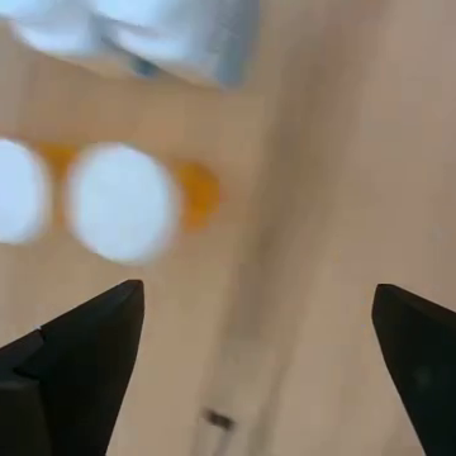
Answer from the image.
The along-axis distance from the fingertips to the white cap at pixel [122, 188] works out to 2.1in.
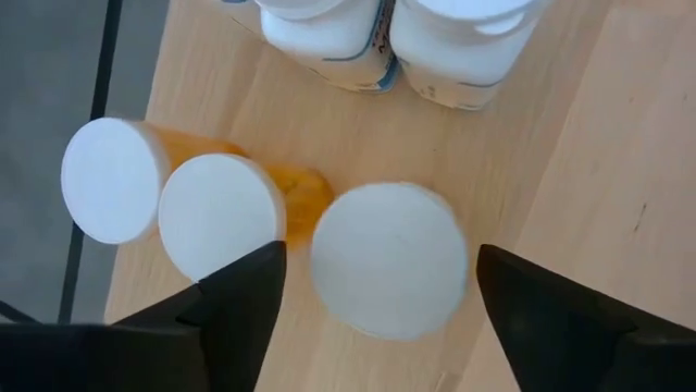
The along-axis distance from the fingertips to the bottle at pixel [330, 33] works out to 0.6in.
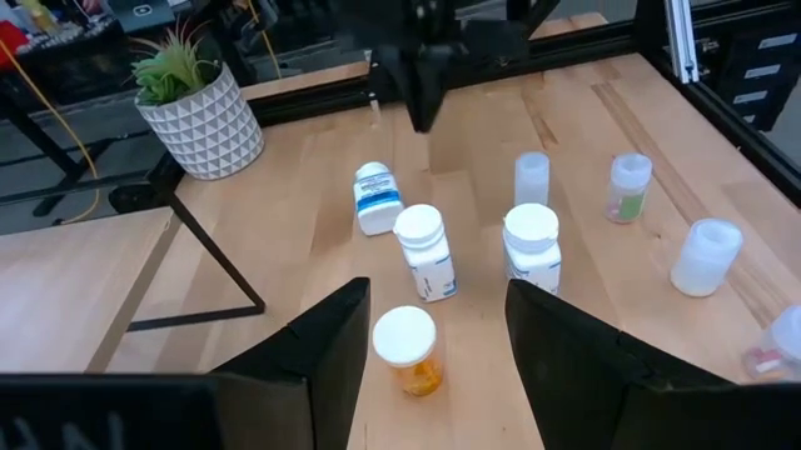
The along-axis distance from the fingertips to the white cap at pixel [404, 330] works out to 5.9in.
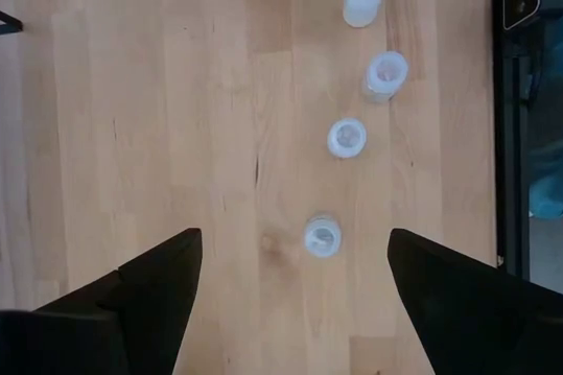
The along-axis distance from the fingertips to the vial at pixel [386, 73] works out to 7.9in.
